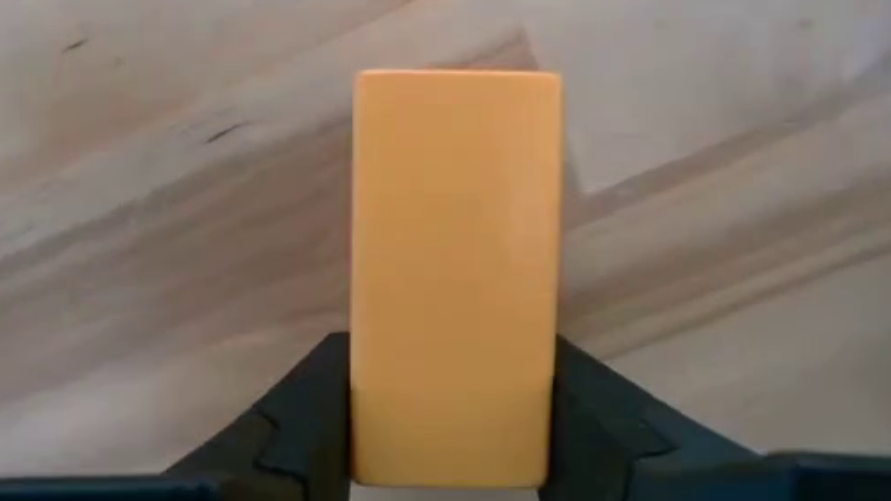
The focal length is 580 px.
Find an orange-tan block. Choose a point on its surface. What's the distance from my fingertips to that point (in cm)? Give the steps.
Where the fingertips would meet: pixel (434, 353), depth ≈ 10.9 cm
Orange-tan block: pixel (457, 127), depth ≈ 8.2 cm
Ahead = object depth - fingertip depth = 8.2 - 10.9 = -2.7 cm
Right of the fingertips ≈ 0.1 cm
Down from the fingertips ≈ -3.6 cm
Total distance = √(ahead² + right² + down²) = √((-2.7)² + 0.1² + (-3.6)²) = 4.5 cm
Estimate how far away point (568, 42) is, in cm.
10.9
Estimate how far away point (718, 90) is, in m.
0.11
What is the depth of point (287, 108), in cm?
11.4
